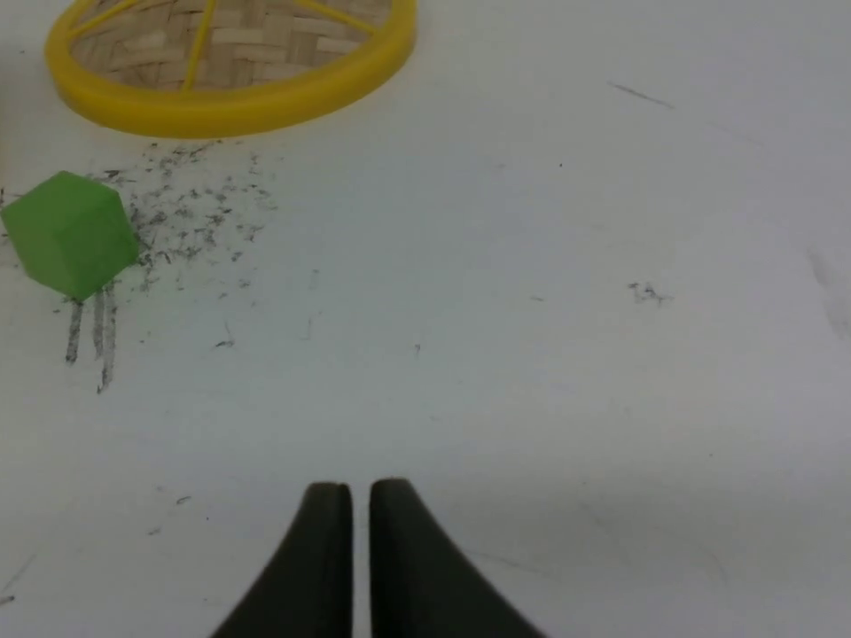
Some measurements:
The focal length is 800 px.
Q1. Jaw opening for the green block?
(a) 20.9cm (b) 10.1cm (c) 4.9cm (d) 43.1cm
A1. (c)

